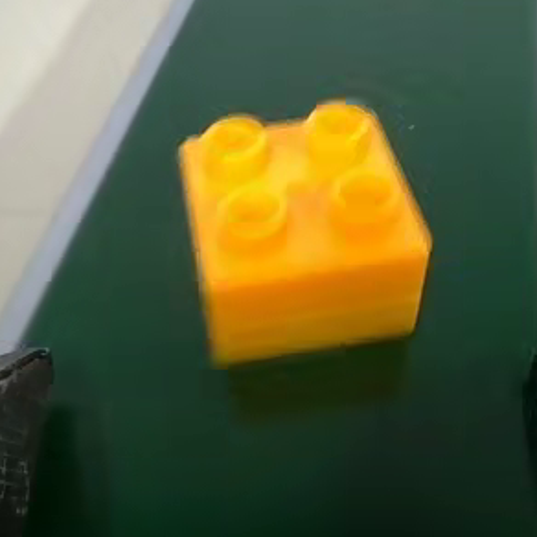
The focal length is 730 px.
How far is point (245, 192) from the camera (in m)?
0.100
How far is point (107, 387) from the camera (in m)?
0.110
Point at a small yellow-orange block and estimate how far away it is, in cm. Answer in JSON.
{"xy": [306, 232], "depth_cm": 9.9}
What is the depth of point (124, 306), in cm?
11.9
